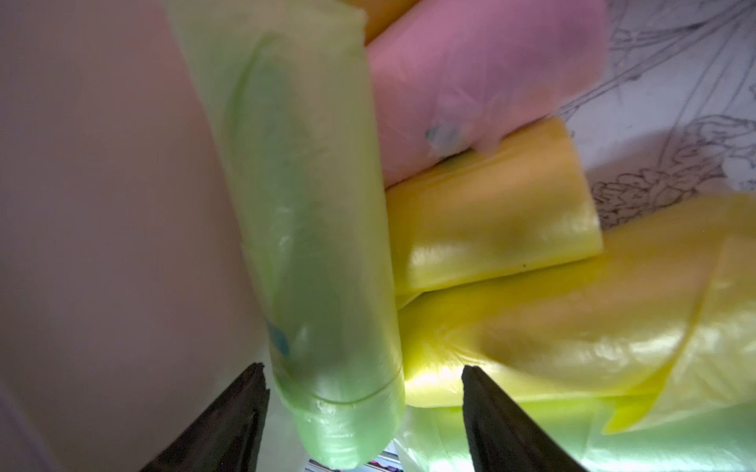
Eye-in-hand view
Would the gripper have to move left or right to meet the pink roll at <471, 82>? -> Right
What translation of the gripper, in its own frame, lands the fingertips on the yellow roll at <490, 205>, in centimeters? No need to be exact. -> Right 4 centimeters, up 6 centimeters, forward 2 centimeters
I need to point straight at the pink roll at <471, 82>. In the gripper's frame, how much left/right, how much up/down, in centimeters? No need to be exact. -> Right 3 centimeters, up 9 centimeters
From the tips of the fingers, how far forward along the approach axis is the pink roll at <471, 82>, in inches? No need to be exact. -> About 1 inch
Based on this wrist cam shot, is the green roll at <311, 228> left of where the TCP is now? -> Yes
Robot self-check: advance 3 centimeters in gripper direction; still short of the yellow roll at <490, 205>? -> No
